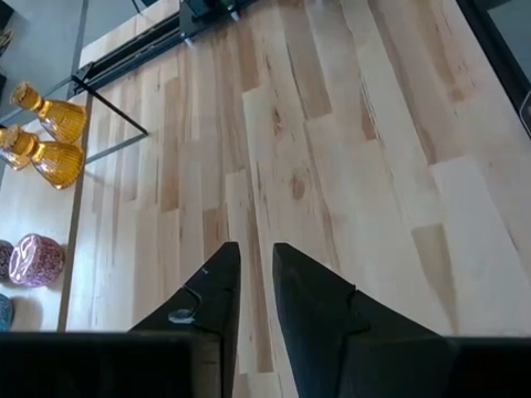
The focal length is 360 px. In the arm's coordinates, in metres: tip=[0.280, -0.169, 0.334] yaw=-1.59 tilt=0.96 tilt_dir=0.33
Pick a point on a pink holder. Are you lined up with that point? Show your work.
Pink holder: pixel (38, 253)
Where the gripper would land if lowered vertically: (373, 366)
Offset right in the picture ≈ -0.327 m
Offset up in the picture ≈ 0.118 m
Picture right, in the arm's axes = (cos(yaw), sin(yaw)) = (cos(-1.59), sin(-1.59)) = (-0.019, -1.000)
Picture up, in the arm's axes = (-sin(yaw), cos(yaw)) = (1.000, -0.019)
Move = offset right × picture right + offset up × picture up = -0.327 × (-0.019, -1.000) + 0.118 × (1.000, -0.019) = (0.124, 0.325) m
Goal = tip + move = (0.280, -0.169) + (0.124, 0.325) = (0.404, 0.156) m
Distance to move = √(0.124² + 0.325²) = 0.348 m
Lined up (within 0.02 m)? 0.348 ≥ 0.02, so no
